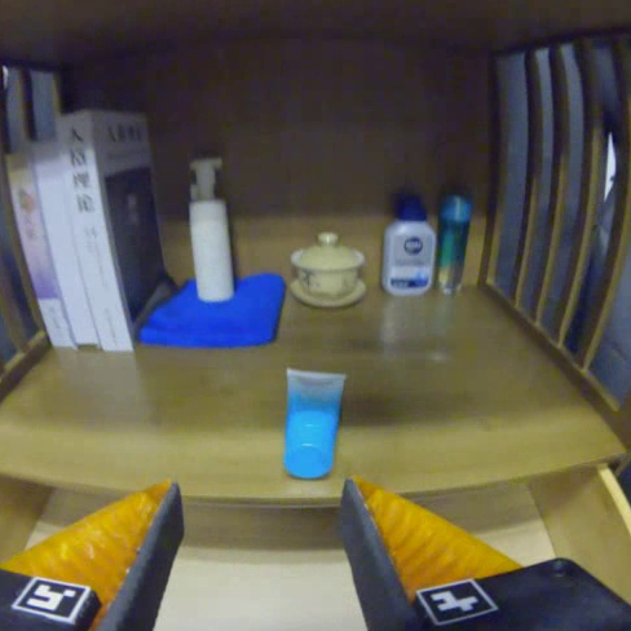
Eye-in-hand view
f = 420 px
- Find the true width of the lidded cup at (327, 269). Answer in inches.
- Around 3.1 in.
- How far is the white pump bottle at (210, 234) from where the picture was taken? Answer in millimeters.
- Around 464 mm.
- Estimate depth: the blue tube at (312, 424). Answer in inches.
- Around 10.0 in.
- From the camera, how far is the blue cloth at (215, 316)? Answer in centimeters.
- Around 43.4 cm.
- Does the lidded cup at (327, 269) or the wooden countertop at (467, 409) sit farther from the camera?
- The lidded cup.
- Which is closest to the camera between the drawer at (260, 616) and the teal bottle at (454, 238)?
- The drawer.
